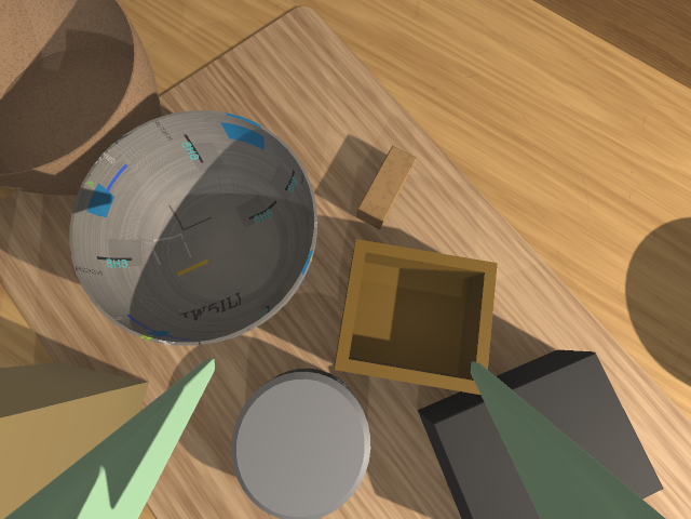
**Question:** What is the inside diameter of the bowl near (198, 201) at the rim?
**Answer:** 138 mm

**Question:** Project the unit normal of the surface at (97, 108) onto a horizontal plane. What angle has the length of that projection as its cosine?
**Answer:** 90 degrees

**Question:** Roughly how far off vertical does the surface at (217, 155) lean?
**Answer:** 28 degrees

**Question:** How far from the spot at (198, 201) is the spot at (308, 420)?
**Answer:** 177 mm

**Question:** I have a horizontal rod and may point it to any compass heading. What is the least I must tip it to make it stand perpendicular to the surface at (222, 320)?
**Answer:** 34 degrees

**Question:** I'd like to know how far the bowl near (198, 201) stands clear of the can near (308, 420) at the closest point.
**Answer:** 35 mm

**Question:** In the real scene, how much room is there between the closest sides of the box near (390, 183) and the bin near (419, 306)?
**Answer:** 21 mm

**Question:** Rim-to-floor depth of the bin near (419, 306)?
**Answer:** 33 mm

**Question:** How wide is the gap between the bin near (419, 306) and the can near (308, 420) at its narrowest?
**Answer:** 6 mm

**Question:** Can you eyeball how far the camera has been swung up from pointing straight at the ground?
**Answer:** 11 degrees

